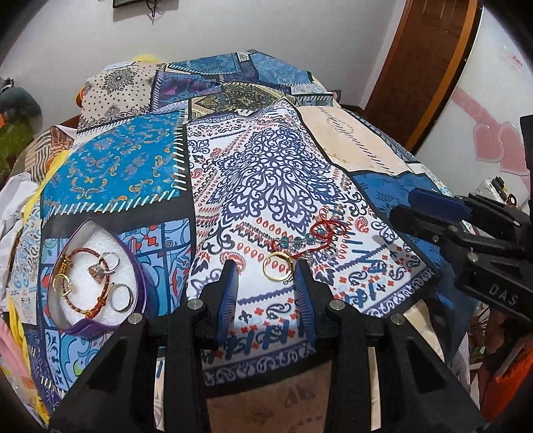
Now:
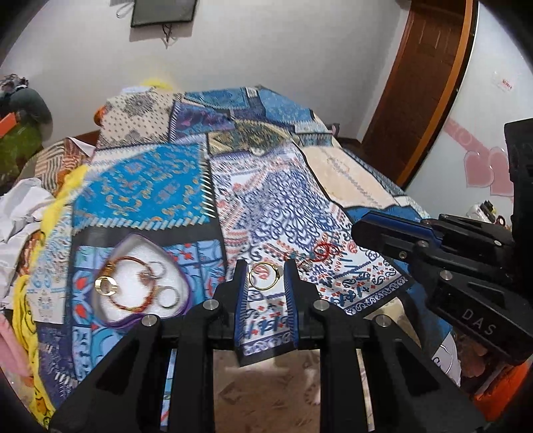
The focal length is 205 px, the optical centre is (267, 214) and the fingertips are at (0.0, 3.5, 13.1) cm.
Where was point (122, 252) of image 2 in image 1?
[77, 243]
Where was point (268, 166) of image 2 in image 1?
[254, 125]
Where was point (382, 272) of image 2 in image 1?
[402, 261]
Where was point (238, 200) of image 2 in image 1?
[216, 167]
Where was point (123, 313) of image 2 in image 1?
[79, 316]
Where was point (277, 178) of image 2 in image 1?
[263, 137]
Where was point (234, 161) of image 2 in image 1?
[215, 123]
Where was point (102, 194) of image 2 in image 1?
[68, 178]
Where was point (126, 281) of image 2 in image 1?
[81, 278]
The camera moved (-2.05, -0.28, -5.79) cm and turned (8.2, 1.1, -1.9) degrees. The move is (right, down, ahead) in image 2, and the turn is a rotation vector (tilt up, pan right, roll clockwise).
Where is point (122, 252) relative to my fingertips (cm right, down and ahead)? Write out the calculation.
In image 1: (77, 243)
Lens distortion: too large to triangulate
Depth ≈ 17.0 cm
Right of the camera ≈ -15.0 cm
Down from the camera ≈ 3.9 cm
Offset = (right, down, depth) − fingertips = (-15.0, 3.9, 17.0) − (0.0, 3.5, 13.1) = (-15.0, 0.4, 3.9) cm
Would the fingertips close on that exact spot? no
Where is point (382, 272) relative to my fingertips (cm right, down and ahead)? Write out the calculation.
In image 1: (402, 261)
Lens distortion: large, but it mostly cancels out here
Without the rotation = (402, 261) rotated by (-8.2, -1.1, 1.9) degrees = (400, 297)
Parallax in y = 297 − 272 = 25 px
Pixels from centre = 297 − 214 = 83 px
Depth = (focal length × move down − pixels from centre × move ahead) ÷ parallax = (205 × (-0.28) − 83 × (-5.79)) ÷ 25 = (-57.4 − (-480.57)) ÷ 25 = 423.17 ÷ 25 = 16.9 cm
Right of the camera ≈ 11.0 cm
Down from the camera ≈ 5.6 cm
Offset = (right, down, depth) − fingertips = (11.0, 5.6, 16.9) − (0.0, 3.5, 13.1) = (11.0, 2.1, 3.8) cm
Would the fingertips close on that exact spot? no
